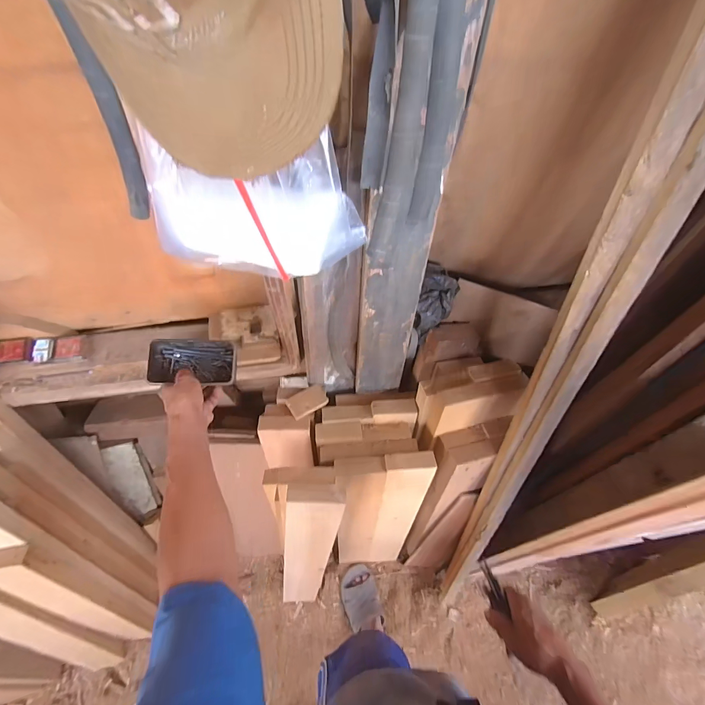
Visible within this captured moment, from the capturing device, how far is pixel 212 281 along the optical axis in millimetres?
671

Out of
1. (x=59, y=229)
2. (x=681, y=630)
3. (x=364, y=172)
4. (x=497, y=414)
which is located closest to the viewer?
(x=364, y=172)

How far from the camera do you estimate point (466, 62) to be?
344 mm

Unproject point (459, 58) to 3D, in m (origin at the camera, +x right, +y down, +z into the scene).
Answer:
(0.104, -0.285, 0.339)

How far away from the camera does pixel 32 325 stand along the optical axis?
0.691 metres

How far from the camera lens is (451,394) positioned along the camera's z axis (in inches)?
25.86

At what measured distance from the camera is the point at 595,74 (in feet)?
1.375

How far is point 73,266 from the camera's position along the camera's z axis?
23.68 inches

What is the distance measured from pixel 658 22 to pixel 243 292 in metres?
0.677

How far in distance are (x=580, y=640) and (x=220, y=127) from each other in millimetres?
1693

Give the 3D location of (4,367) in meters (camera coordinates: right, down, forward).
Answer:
(-0.686, 0.029, 0.690)

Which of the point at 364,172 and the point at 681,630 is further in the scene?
the point at 681,630

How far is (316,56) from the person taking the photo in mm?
198

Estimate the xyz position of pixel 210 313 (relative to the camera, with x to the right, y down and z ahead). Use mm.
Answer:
(-307, -84, 754)

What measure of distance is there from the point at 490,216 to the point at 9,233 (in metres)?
0.752

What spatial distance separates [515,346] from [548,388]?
258 millimetres

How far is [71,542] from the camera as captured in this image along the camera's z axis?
2.697ft

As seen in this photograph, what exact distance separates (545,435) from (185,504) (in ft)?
1.893

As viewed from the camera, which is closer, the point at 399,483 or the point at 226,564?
the point at 226,564

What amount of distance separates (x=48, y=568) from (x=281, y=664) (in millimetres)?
741

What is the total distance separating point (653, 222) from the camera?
0.376m

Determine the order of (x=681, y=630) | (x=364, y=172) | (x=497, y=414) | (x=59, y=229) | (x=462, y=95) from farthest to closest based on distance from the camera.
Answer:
(x=681, y=630), (x=497, y=414), (x=59, y=229), (x=364, y=172), (x=462, y=95)

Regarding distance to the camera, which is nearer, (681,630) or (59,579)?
(59,579)
